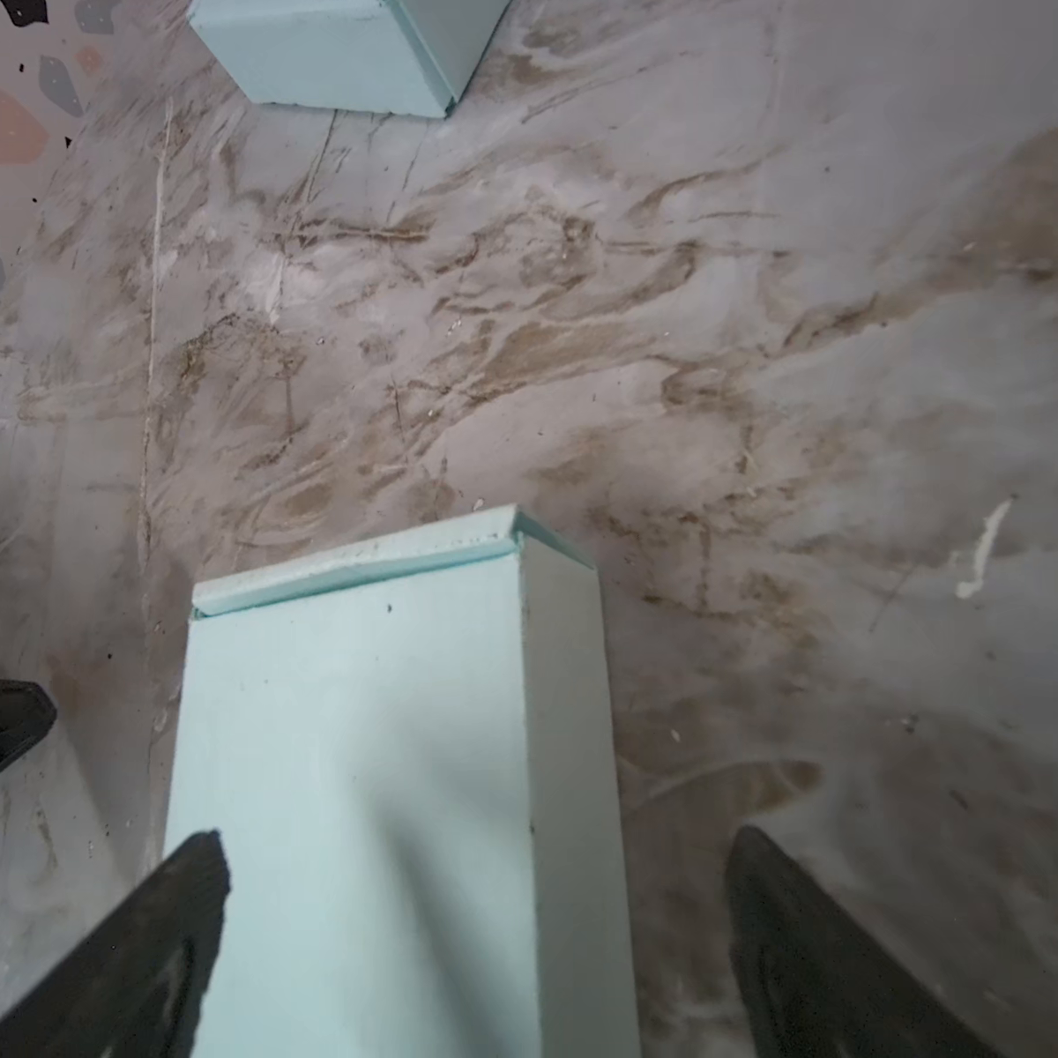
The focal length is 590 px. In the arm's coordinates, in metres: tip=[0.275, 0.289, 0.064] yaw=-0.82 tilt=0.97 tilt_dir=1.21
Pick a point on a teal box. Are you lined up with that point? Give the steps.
Teal box: pixel (385, 56)
Going straight down, the gripper lands at: (490, 856)
Error right in the image ≈ -0.041 m
Error up in the image ≈ 0.229 m
Image right, in the arm's axes = (cos(yaw), sin(yaw)) = (cos(-0.82), sin(-0.82)) = (0.682, -0.731)
Image up, in the arm's axes = (-sin(yaw), cos(yaw)) = (0.731, 0.682)
Move = error right × image right + error up × image up = -0.041 × (0.682, -0.731) + 0.229 × (0.731, 0.682) = (0.139, 0.186) m
Target = tip + move = (0.275, 0.289) + (0.139, 0.186) = (0.414, 0.475) m
Distance to move = √(0.139² + 0.186²) = 0.232 m
Lined up (within 0.02 m)? 0.232 ≥ 0.02, so no
